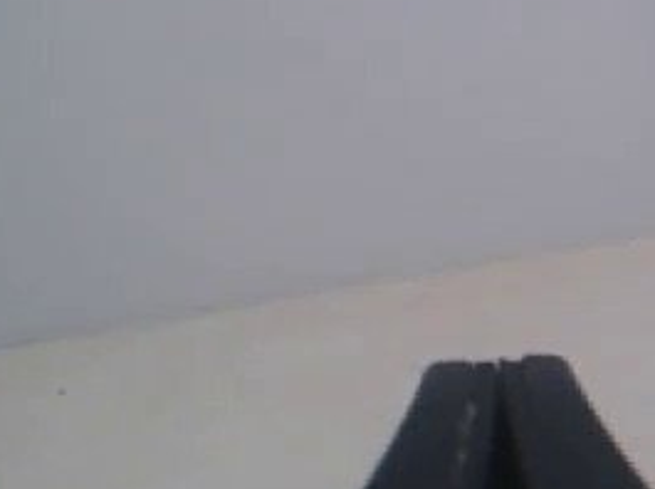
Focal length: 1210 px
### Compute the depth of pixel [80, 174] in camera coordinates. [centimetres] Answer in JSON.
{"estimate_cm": 67.6}

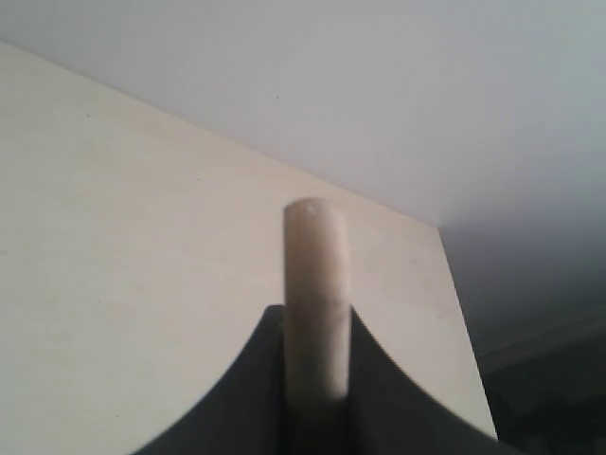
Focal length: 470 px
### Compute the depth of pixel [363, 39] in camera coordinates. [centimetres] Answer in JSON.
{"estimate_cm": 43.3}

